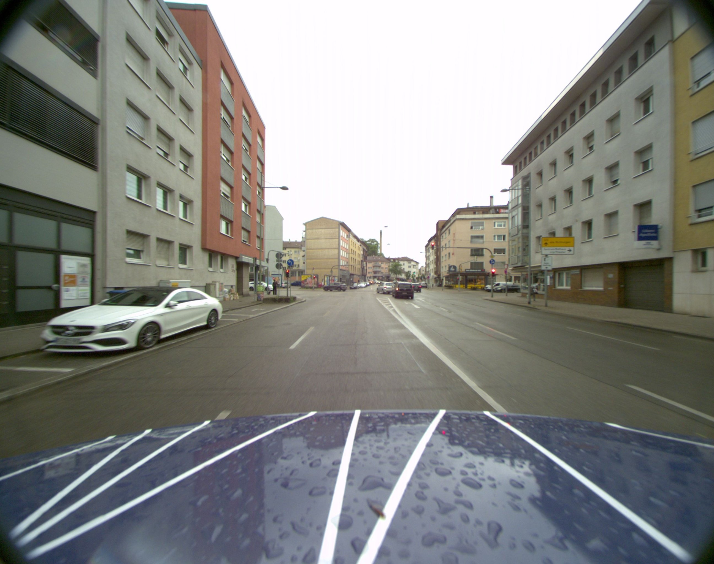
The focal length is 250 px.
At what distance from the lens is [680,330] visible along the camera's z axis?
9.21 meters

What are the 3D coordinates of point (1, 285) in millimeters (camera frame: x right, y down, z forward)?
(-9759, 19, 6860)

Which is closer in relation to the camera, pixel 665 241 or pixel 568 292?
pixel 665 241

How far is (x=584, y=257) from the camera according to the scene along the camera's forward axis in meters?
17.4

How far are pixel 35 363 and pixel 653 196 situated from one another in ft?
78.2

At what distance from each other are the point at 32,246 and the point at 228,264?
1245cm

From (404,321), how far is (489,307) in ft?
32.8

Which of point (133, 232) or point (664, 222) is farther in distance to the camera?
point (664, 222)

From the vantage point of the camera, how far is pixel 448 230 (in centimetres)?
6109

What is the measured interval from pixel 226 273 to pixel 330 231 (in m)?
52.7

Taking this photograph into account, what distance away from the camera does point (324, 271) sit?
7069 cm

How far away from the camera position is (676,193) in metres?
12.0

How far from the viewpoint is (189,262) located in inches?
596

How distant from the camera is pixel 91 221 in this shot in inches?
363

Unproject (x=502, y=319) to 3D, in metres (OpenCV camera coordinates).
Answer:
(6.74, 1.61, 11.72)

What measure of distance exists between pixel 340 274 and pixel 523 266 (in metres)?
49.8

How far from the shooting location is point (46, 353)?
4.91m

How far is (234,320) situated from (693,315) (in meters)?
20.6

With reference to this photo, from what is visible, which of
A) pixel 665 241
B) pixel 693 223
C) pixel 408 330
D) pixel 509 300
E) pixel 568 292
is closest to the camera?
pixel 408 330

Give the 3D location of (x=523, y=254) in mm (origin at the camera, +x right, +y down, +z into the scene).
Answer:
(16107, -2909, 24452)

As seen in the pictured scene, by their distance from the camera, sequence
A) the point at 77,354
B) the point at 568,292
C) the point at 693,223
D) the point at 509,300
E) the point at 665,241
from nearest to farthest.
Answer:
the point at 77,354 < the point at 693,223 < the point at 665,241 < the point at 568,292 < the point at 509,300

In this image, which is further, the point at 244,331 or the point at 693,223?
the point at 693,223

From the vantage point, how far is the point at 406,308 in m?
15.6
